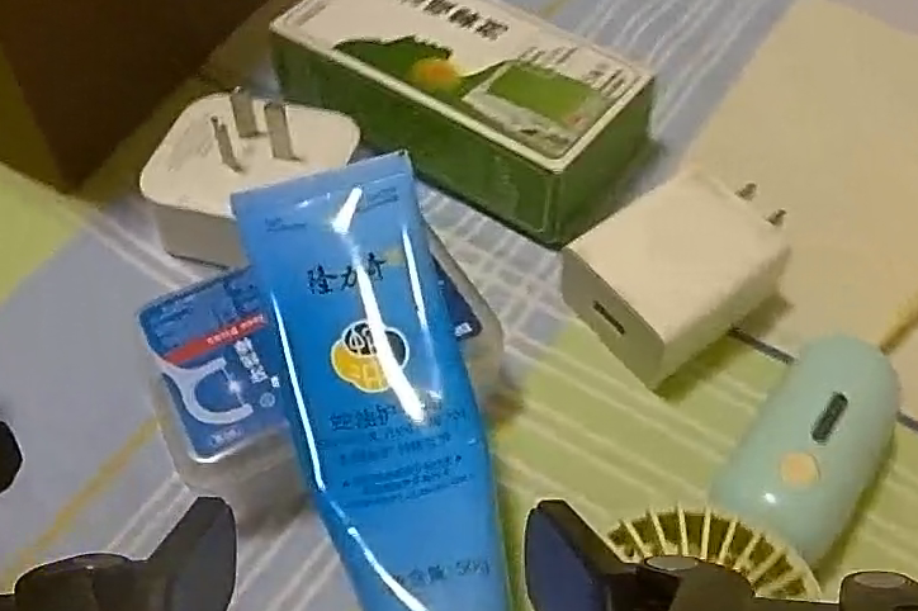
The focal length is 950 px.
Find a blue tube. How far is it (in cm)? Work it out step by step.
Position in the image: (367, 397)
Edge pixels: (308, 480), (485, 434)
Span in pixels = sqrt((485 - 308)**2 + (480 - 434)**2) = 183 px
Physical span ~ 4.0 cm
Depth = focal length * physical span / span in pixels = 950 * 4.0 / 183 = 20.8 cm
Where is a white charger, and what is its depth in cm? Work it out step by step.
Position in the image: (678, 274)
Edge pixels: (628, 205), (723, 335)
Span in pixels = sqrt((723 - 628)**2 + (335 - 205)**2) = 161 px
Physical span ~ 4.4 cm
Depth = focal length * physical span / span in pixels = 950 * 4.4 / 161 = 26.0 cm
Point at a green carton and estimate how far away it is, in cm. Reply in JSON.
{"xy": [468, 105], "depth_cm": 27.3}
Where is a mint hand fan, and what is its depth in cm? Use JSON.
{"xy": [808, 417], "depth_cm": 20.5}
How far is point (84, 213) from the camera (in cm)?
30.0
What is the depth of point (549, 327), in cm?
26.3
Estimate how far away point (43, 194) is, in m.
0.306
